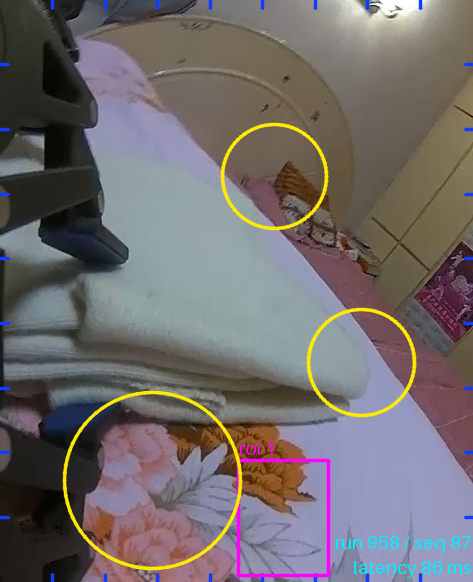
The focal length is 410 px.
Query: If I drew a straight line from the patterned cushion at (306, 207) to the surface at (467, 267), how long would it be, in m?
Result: 1.0 m
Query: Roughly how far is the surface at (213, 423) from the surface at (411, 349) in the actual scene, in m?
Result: 1.4 m
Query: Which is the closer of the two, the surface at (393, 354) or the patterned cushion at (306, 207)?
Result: the surface at (393, 354)
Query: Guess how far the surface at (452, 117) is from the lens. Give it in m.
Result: 2.2 m
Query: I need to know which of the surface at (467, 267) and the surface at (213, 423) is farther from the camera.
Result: the surface at (467, 267)
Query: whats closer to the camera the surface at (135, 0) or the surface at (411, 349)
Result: the surface at (135, 0)
